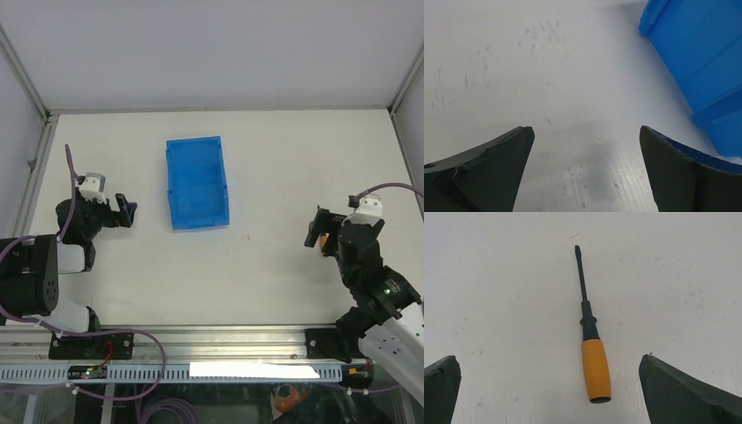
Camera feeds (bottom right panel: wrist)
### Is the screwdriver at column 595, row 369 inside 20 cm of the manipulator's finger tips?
Yep.

